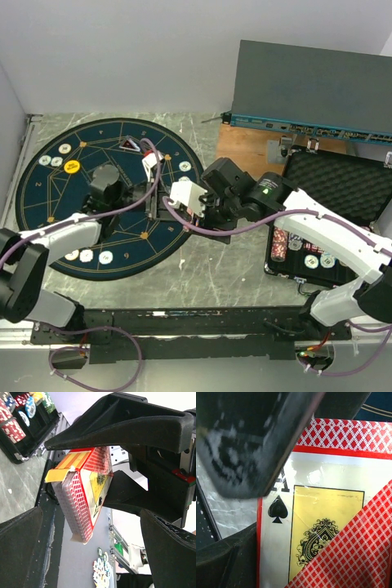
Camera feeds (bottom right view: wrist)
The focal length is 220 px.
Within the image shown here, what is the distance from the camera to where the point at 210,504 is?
342 millimetres

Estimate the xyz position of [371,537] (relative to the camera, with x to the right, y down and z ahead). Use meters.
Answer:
(0.034, 0.021, 0.095)

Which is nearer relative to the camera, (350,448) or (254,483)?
(254,483)

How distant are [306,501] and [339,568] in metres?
0.034

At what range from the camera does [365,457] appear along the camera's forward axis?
9.2 centimetres

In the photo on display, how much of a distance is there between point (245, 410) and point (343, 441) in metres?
0.056

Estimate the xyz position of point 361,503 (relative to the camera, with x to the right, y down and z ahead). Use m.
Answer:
(0.029, 0.006, 0.095)

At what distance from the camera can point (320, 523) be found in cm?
10.0

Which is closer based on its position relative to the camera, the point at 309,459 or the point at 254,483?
the point at 254,483

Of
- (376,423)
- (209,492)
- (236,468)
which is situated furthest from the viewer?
(209,492)

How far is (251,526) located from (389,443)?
0.255 ft

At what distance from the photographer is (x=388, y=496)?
91mm

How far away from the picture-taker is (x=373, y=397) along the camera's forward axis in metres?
0.287

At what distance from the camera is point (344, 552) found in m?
0.099

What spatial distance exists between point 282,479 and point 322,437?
2.5cm

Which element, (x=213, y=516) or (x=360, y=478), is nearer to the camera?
(x=360, y=478)

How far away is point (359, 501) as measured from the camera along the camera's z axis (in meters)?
0.095

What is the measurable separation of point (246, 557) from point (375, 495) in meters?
0.060

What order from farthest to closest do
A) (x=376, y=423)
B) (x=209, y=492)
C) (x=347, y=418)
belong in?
(x=209, y=492) → (x=347, y=418) → (x=376, y=423)

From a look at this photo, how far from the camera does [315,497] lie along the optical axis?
99 millimetres

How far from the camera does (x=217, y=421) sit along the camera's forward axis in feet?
0.163

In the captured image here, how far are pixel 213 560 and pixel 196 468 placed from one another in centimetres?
27.5

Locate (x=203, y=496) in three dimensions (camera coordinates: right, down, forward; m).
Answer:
(-0.123, 0.010, 0.338)
